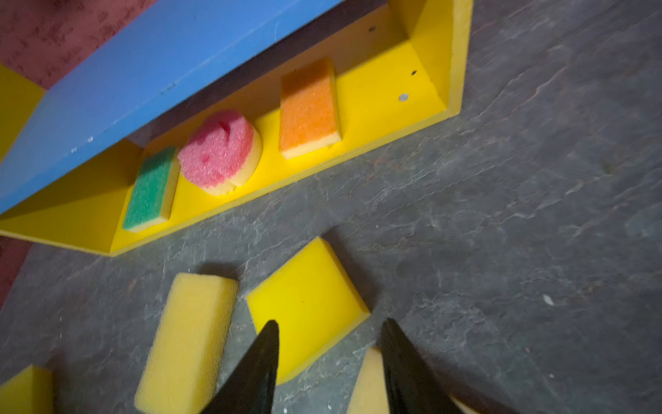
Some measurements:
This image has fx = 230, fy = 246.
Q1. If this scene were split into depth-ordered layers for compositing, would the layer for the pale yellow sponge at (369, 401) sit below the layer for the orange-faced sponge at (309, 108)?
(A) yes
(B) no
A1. B

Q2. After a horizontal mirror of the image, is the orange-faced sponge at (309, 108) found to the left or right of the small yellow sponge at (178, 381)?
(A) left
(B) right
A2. A

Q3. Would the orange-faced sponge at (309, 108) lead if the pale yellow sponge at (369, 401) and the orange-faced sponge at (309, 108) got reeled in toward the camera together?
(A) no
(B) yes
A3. A

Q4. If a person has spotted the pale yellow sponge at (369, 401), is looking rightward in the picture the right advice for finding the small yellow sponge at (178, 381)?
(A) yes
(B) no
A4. B

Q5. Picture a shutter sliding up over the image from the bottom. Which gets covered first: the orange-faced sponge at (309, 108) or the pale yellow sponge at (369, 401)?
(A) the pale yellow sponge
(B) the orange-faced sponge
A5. A

